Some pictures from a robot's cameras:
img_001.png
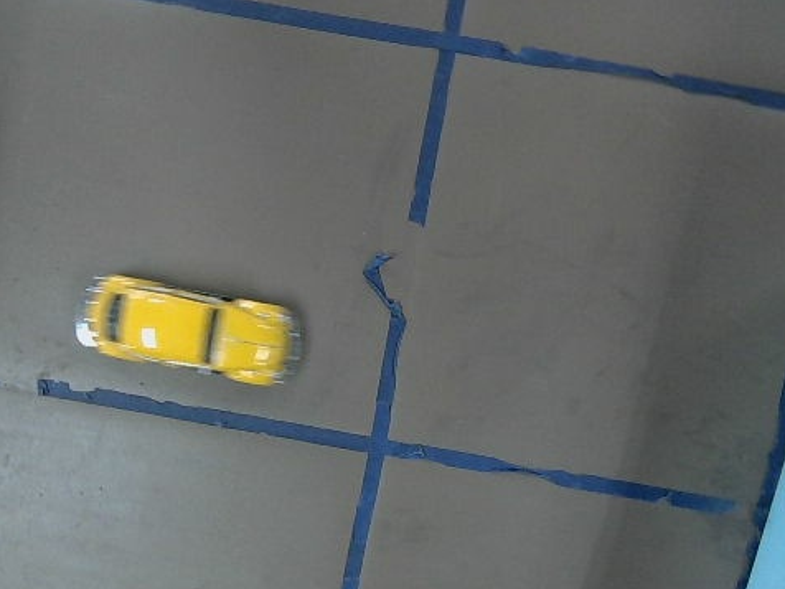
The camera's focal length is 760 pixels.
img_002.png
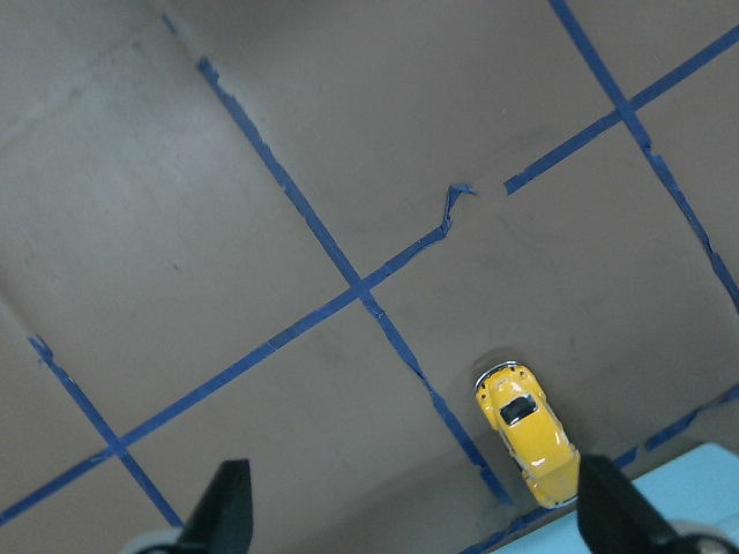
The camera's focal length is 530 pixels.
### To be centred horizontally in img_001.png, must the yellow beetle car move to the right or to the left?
Right

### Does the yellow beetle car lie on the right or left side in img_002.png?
Right

